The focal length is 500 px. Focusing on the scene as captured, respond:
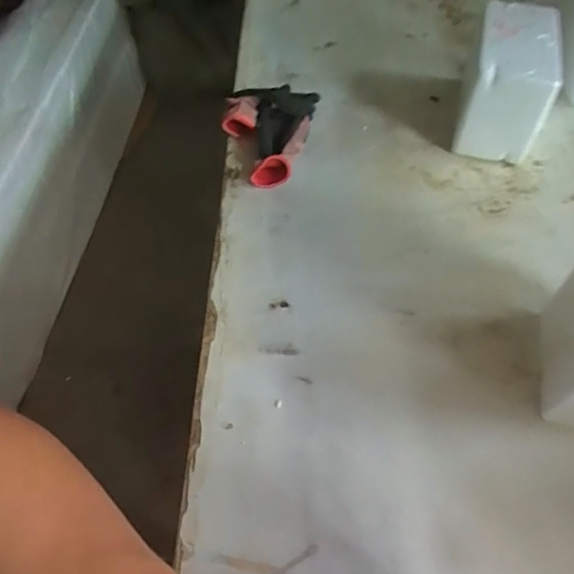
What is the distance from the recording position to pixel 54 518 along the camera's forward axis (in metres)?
0.248

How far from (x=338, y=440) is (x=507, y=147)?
511mm

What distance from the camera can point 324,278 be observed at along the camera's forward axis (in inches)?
25.97

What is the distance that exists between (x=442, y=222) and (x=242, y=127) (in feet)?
1.103

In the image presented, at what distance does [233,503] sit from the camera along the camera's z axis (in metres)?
0.543

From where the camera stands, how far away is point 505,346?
608mm

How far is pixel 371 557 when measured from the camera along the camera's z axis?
1.619ft

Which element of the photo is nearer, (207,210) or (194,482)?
(194,482)

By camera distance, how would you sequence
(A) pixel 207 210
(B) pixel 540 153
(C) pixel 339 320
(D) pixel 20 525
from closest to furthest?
(D) pixel 20 525
(C) pixel 339 320
(B) pixel 540 153
(A) pixel 207 210

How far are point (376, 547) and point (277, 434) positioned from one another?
153 mm

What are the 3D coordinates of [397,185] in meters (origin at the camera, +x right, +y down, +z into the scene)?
(0.166, -0.152, 0.734)

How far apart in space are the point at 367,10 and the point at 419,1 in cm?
11.3

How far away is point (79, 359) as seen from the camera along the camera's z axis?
4.937 feet

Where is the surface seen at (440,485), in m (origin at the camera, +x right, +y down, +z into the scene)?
(0.170, 0.220, 0.549)

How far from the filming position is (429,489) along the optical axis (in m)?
0.548

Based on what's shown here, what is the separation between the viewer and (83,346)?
4.928 ft

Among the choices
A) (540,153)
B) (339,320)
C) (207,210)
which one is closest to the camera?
(339,320)

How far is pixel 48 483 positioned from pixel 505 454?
474 millimetres

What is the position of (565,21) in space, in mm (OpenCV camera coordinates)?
(459, -439, 791)

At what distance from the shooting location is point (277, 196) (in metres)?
0.723

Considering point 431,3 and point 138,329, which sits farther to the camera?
point 138,329

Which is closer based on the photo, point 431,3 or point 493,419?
point 493,419
